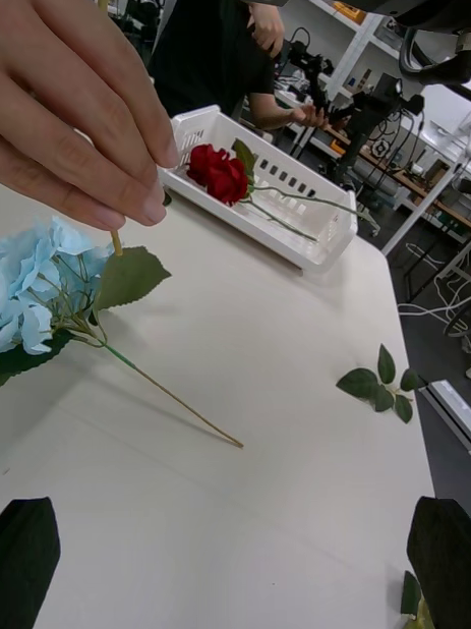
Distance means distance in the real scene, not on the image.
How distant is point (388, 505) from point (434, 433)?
1969 mm

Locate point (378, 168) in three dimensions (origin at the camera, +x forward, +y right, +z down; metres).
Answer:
(2.767, 1.001, -1.022)

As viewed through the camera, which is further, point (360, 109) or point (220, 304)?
point (360, 109)

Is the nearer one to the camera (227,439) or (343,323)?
(227,439)

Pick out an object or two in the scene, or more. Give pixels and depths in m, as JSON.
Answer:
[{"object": "petals", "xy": [41, 292], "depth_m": 0.325}, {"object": "red flowers", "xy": [220, 172], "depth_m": 0.752}]

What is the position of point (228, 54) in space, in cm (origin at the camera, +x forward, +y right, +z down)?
(135.5, -2.4, -89.5)

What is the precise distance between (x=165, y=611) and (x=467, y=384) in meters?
2.92

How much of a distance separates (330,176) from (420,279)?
10.015ft

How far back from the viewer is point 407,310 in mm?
3125

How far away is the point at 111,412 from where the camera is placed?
35.3cm

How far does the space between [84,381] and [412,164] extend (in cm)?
328.3

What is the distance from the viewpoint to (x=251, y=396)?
1.475 ft

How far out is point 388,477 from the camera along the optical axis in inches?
18.08

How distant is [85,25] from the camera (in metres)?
0.15

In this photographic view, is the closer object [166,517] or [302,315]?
[166,517]

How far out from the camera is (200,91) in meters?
1.43

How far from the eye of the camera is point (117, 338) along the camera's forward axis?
41.9 cm

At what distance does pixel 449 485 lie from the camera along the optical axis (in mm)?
1862
